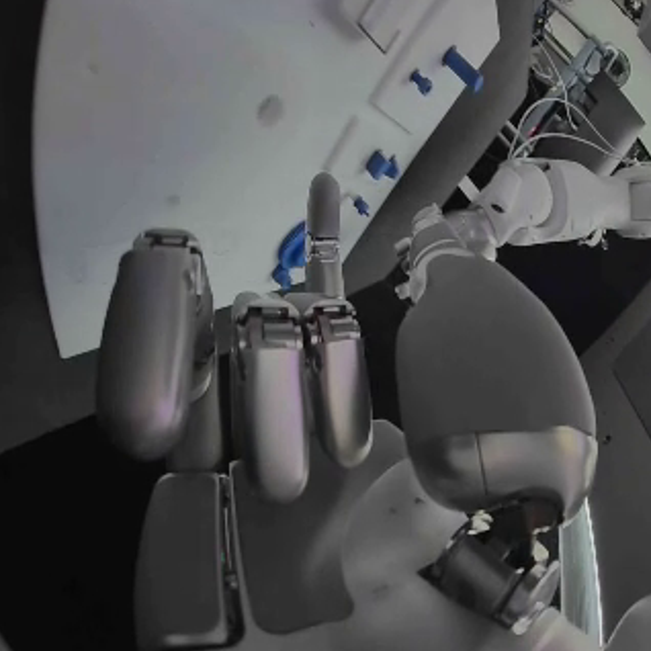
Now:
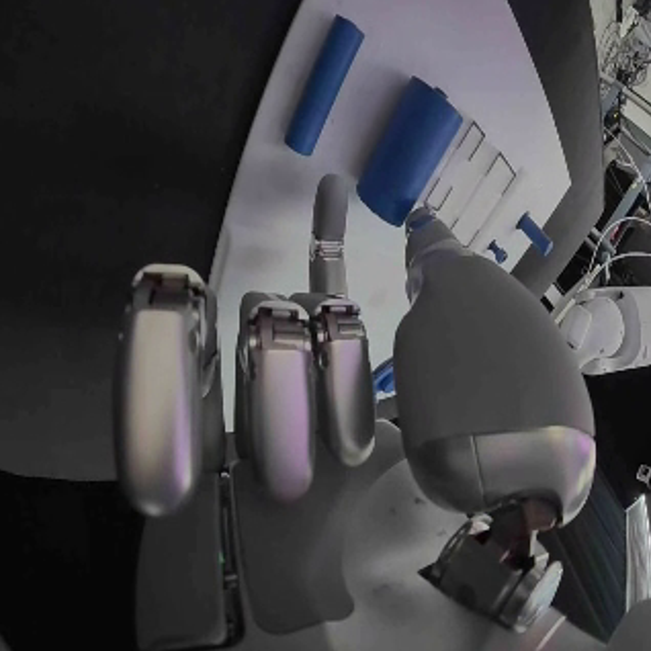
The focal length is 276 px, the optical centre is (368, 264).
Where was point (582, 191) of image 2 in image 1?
[510, 55]
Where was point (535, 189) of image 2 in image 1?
[463, 17]
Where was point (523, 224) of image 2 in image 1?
[450, 59]
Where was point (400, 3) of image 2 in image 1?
out of view
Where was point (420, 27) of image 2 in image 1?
out of view
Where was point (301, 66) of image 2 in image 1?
out of view
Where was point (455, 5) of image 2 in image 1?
out of view
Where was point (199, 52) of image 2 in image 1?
out of view
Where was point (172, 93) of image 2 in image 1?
out of view
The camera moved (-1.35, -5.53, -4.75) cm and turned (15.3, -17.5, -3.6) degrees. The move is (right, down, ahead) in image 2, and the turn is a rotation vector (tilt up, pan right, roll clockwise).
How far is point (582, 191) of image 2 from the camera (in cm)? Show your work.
In image 1: (510, 55)
Lens distortion: too large to triangulate
Depth by eye ≈ 38.6 cm
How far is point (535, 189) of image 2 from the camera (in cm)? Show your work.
In image 1: (463, 17)
Lens distortion: too large to triangulate
Depth by eye ≈ 27.2 cm
